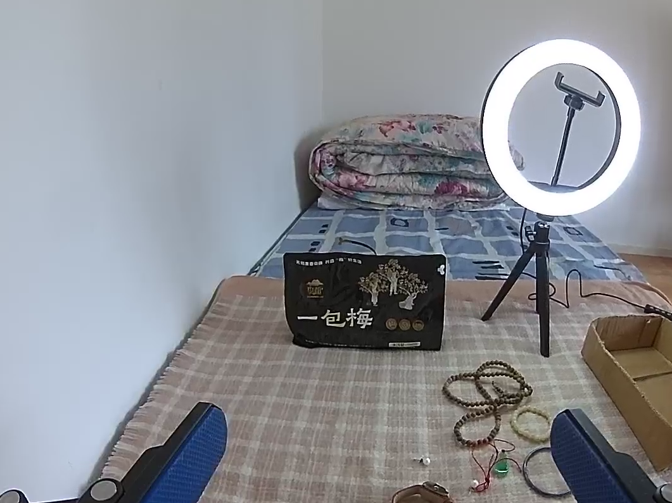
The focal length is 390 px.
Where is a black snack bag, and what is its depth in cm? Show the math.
Location: (343, 299)
Edge pixels: (284, 299), (443, 302)
Size in the image = sqrt((443 - 284)^2 + (302 - 299)^2) = 159 px
Real size ≈ 23.3 cm
Depth = focal length * real size / size in the image = 390 * 23.3 / 159 = 57.2 cm
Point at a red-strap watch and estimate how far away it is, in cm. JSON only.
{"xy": [431, 493], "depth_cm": 34.6}
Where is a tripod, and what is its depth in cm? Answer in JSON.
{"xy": [536, 250], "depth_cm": 56.6}
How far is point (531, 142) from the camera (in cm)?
167.0
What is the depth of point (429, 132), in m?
1.21
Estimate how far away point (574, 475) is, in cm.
8.9
